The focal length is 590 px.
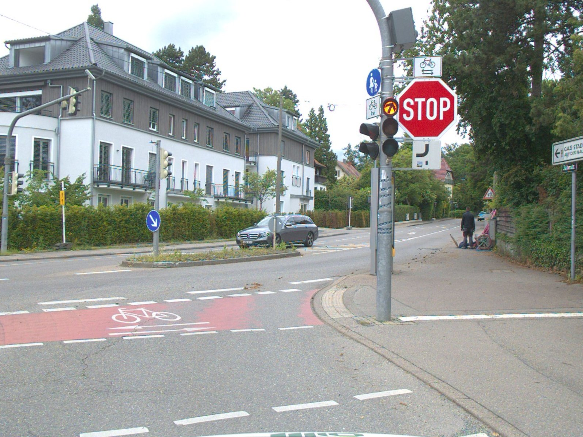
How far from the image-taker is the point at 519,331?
8.01 meters

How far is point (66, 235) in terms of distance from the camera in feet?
88.3

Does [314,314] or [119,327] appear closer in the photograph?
[119,327]

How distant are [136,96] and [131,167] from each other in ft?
14.8

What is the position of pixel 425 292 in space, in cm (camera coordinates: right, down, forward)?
(267, 142, 1183)

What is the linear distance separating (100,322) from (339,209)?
60833 millimetres

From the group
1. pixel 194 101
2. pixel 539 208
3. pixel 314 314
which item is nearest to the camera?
pixel 314 314

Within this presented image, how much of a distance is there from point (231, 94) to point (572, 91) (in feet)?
185

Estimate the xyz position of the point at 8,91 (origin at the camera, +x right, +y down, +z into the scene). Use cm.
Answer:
(-1819, -775, 3759)

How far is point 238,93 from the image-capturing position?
67.3 meters

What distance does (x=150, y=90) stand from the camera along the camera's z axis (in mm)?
39548

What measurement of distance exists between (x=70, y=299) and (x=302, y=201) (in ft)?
175

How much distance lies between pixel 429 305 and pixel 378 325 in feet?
6.60

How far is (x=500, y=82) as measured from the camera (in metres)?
19.7

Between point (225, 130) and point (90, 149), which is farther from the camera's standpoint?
point (225, 130)

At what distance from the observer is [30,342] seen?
6923mm

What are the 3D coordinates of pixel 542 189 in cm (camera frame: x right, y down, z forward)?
(737, -81, 1736)

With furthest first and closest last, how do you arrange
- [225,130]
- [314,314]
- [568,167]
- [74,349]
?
[225,130]
[568,167]
[314,314]
[74,349]

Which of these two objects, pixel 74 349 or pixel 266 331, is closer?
pixel 74 349

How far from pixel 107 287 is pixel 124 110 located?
27947 millimetres

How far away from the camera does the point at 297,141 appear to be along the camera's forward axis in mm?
64602

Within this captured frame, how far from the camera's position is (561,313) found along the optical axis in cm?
959

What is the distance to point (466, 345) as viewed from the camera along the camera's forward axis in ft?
23.6
